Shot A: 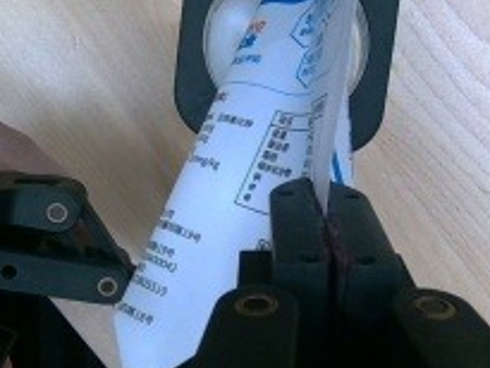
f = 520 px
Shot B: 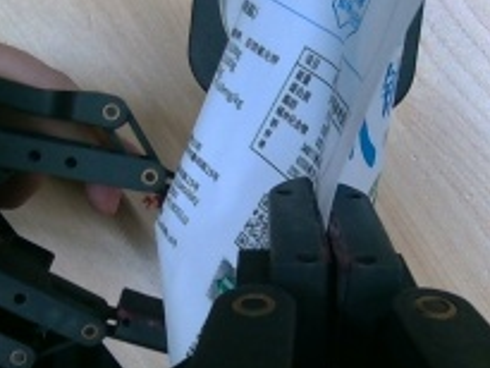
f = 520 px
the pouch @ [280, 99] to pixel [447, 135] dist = 15 centimetres.
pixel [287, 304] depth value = 7 centimetres.
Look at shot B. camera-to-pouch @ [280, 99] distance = 12 centimetres.
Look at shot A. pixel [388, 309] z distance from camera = 7 centimetres.
